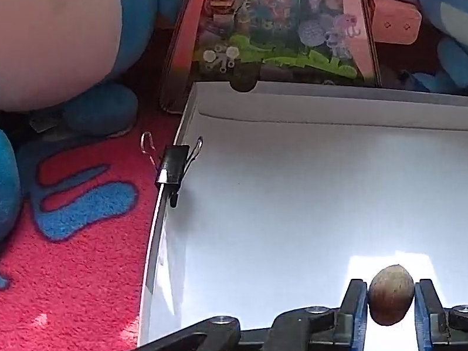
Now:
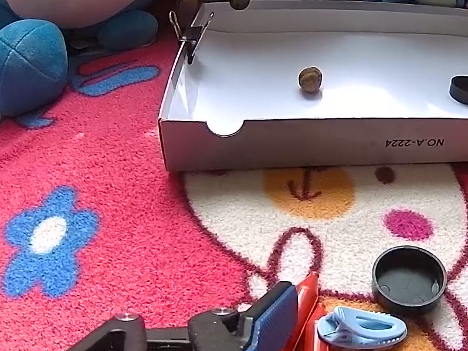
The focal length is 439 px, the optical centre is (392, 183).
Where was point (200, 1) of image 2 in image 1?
[192, 76]
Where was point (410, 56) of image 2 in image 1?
[460, 178]
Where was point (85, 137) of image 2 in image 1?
[48, 324]
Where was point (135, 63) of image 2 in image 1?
[107, 172]
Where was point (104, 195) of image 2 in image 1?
out of view
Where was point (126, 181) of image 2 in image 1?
out of view
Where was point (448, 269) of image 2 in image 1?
out of view
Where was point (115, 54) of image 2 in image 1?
[84, 145]
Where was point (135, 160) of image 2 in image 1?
out of view
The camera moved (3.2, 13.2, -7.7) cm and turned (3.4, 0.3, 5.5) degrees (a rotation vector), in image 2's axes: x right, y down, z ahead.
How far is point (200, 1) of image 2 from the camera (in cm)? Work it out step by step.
Match in image 1: (192, 76)
Lens distortion: too large to triangulate
Estimated depth ≈ 38.0 cm
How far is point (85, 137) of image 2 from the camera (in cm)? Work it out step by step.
Match in image 1: (48, 324)
Lens distortion: too large to triangulate
Estimated depth ≈ 23.9 cm
